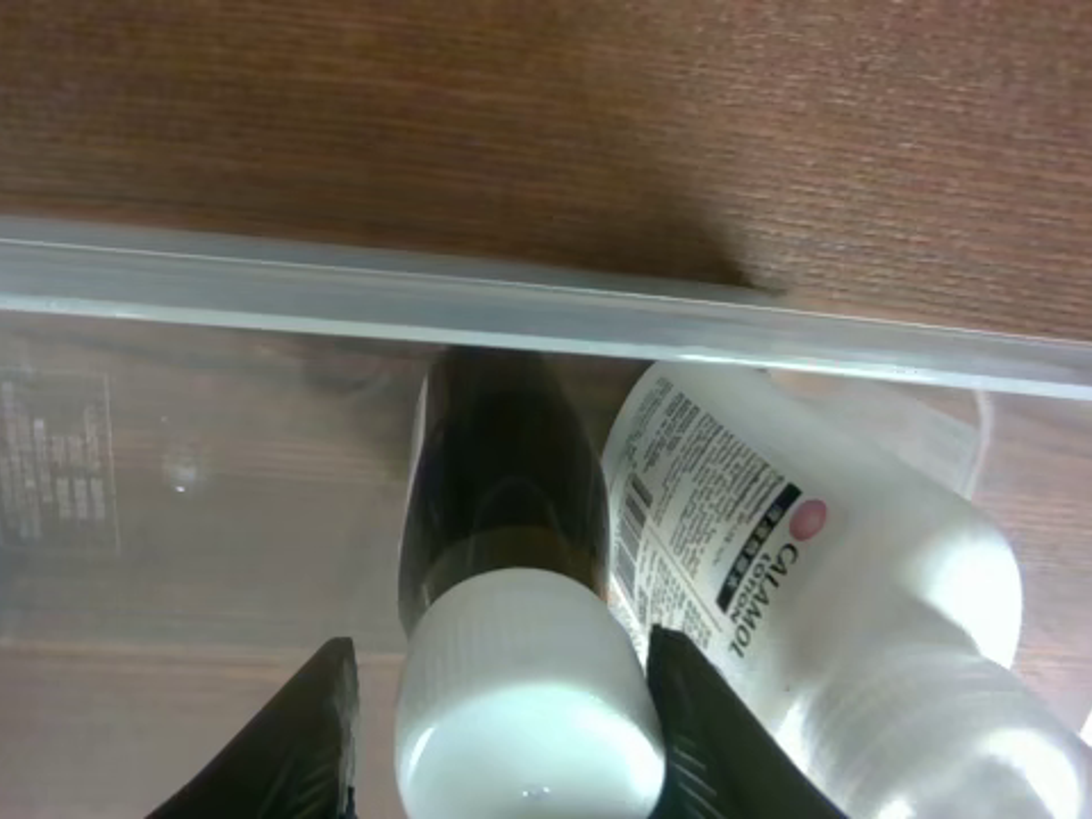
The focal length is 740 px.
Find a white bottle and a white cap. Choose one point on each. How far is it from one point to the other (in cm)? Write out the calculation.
White bottle: at (826, 569), depth ≈ 10.2 cm
White cap: at (528, 735), depth ≈ 7.5 cm
Gap in the image plane ≈ 4.5 cm
Depth gap = 10.2 − 7.5 = 2.7 cm
Total distance = √(gap in the image plane² + depth gap²) = √(4.5² + 2.7²) = 5.2 cm
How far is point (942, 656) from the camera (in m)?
0.092
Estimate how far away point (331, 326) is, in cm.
17.6
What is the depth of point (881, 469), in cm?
10.9
